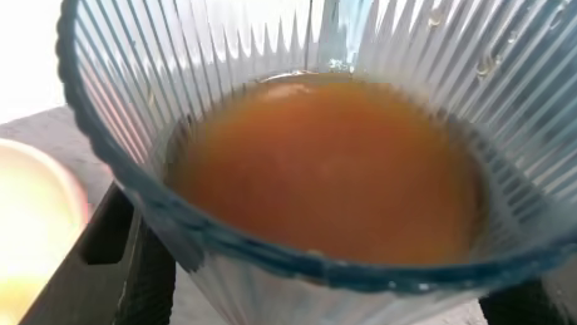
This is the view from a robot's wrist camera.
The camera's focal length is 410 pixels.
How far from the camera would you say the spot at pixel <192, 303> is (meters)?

Roughly 0.231 m from the viewpoint.

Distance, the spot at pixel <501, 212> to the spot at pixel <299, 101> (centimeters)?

The distance is about 6.6 cm.

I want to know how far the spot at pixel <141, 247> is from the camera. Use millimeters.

Around 78 mm.

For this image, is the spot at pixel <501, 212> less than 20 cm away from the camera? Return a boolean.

true

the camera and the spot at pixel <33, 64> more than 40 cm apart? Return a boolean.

false

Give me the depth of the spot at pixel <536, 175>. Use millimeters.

It's roughly 93 mm from the lens.

